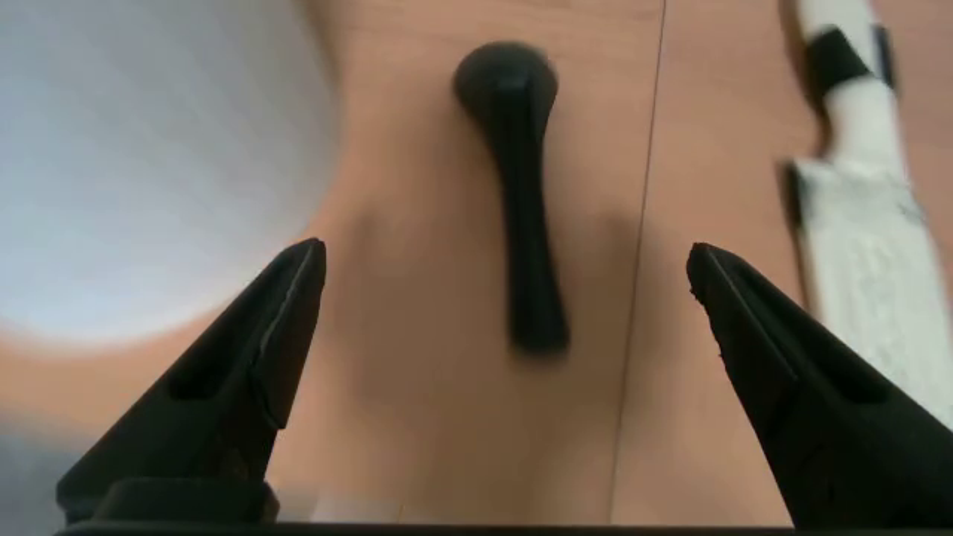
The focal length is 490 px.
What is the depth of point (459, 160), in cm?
24.1
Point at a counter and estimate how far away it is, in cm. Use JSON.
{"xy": [432, 389], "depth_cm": 18.9}
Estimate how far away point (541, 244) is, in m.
0.212
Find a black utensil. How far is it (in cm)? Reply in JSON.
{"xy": [512, 194], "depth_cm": 22.0}
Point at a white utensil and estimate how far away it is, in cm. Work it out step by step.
Pixel: (862, 224)
Endpoints: (801, 227), (919, 205)
Apparent span = √((919 − 801)² + (227 − 205)²) = 120 px
Actual span ≈ 5.5 cm
Depth = focal length × actual span / apparent span = 490 × 5.5 / 120 = 22.5 cm
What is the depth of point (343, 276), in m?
0.210
